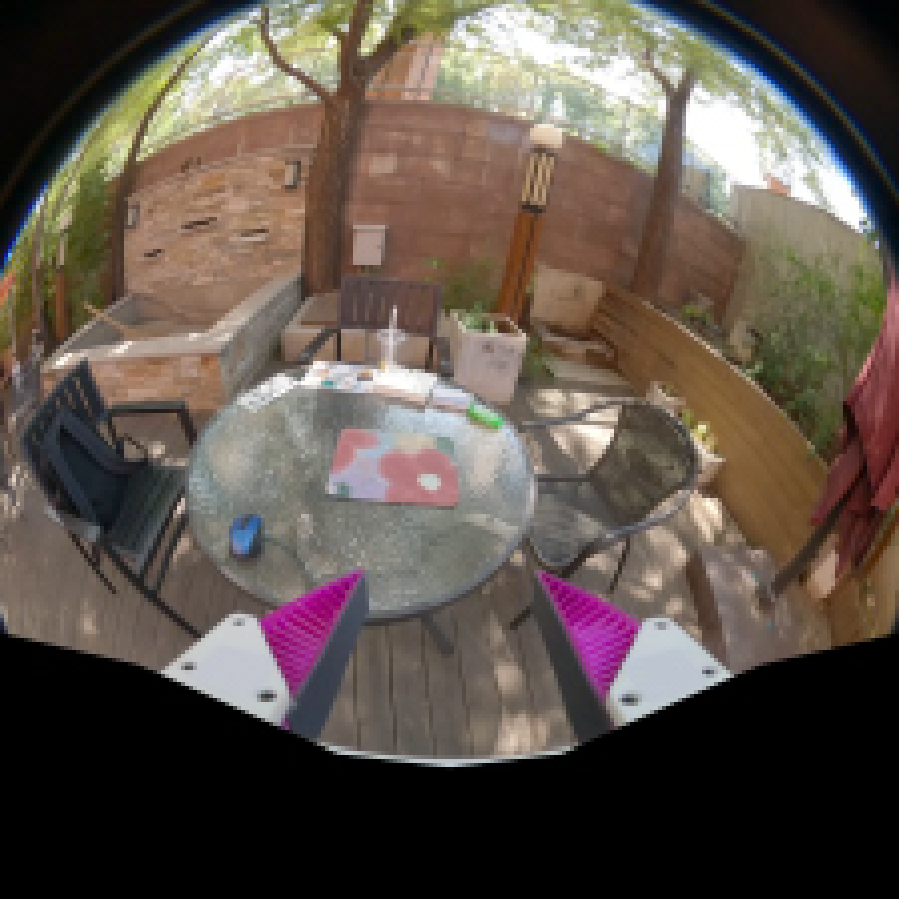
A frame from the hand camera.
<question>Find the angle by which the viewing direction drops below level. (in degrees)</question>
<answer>roughly 40°</answer>
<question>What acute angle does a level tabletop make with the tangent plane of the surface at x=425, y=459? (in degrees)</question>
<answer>roughly 1°</answer>
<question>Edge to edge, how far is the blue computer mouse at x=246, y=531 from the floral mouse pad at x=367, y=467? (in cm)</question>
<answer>roughly 15 cm</answer>
